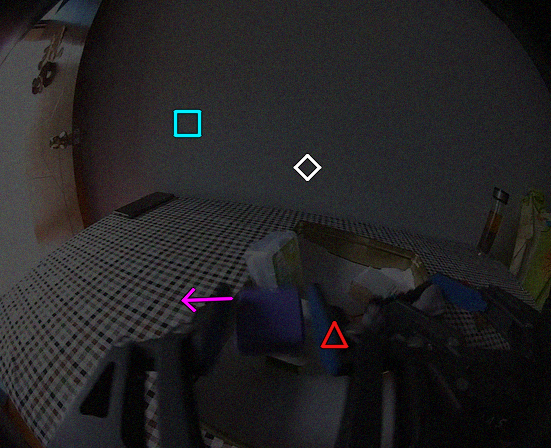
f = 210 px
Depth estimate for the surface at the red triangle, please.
7.3cm
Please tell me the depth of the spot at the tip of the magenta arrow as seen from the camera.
21.4cm
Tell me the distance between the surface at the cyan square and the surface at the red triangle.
57.0cm
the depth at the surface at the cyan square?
46.7cm
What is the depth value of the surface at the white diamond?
47.0cm
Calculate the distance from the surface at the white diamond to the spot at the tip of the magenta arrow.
39.2cm
